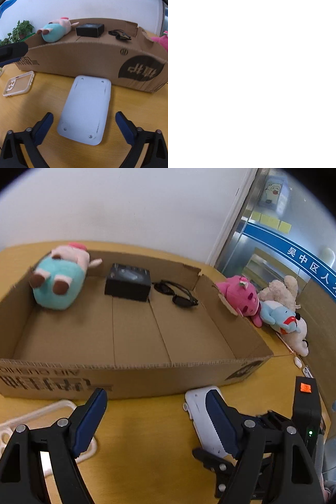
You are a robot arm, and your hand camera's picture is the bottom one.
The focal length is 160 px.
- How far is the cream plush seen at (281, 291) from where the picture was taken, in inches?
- In this image, the depth of the cream plush seen at (281, 291) is roughly 19.9 in.
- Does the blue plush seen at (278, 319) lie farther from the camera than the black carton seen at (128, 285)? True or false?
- true
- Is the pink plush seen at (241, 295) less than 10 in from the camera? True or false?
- false
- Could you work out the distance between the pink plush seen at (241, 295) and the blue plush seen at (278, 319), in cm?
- A string stretched from the pink plush seen at (241, 295) to the blue plush seen at (278, 319) would measure 16.8 cm.
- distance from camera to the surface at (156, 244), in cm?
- The surface at (156, 244) appears at a camera distance of 83.0 cm.
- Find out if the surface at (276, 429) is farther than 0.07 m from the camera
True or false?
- true
